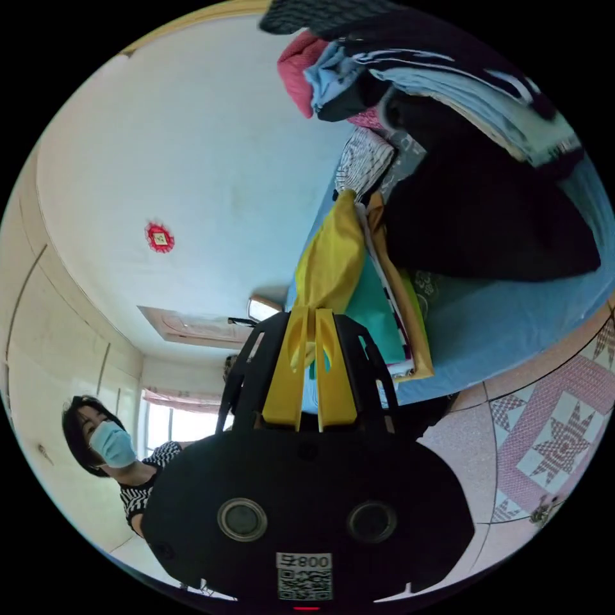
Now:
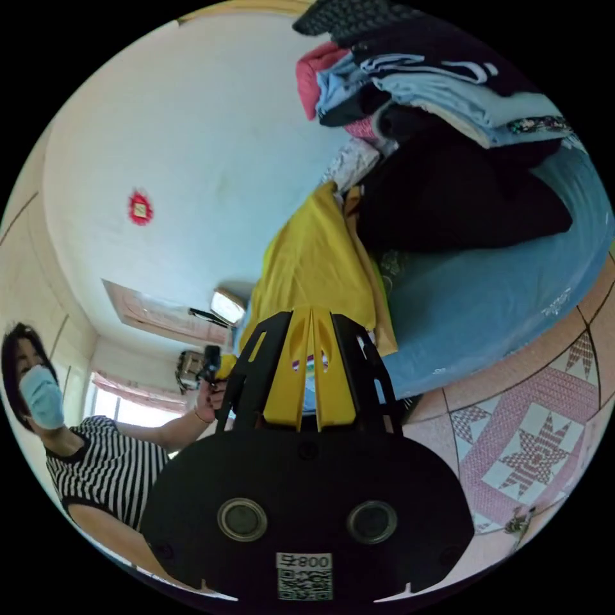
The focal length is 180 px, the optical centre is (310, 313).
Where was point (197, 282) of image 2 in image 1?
[232, 293]
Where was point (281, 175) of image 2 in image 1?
[293, 180]
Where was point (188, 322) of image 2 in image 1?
[229, 330]
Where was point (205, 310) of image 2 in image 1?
[244, 317]
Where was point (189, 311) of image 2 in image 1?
[229, 320]
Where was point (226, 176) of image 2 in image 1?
[238, 192]
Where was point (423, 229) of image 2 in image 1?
[457, 258]
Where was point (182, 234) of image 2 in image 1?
[208, 253]
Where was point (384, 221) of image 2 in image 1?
[416, 248]
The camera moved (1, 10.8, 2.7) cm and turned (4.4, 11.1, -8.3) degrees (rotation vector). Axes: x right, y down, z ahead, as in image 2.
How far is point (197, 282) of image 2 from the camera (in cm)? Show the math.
In image 1: (232, 293)
Lens distortion: too large to triangulate
Estimated depth ≈ 178.9 cm
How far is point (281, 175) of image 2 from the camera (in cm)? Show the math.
In image 1: (293, 180)
Lens distortion: too large to triangulate
Estimated depth ≈ 97.2 cm
